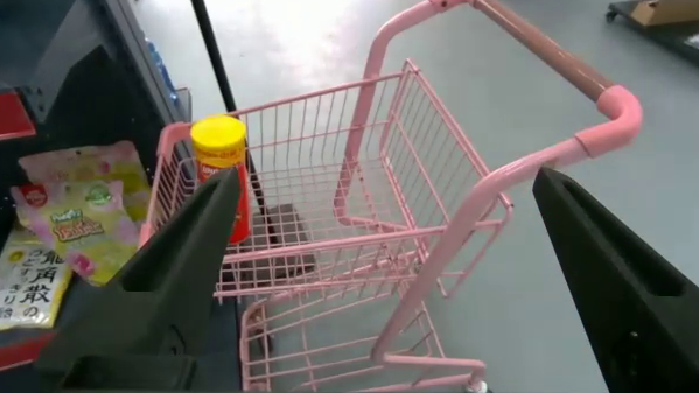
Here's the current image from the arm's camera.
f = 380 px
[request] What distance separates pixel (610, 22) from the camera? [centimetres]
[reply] 251.2
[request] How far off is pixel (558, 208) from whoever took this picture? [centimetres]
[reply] 10.5
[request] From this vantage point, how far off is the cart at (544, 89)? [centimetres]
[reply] 206.7
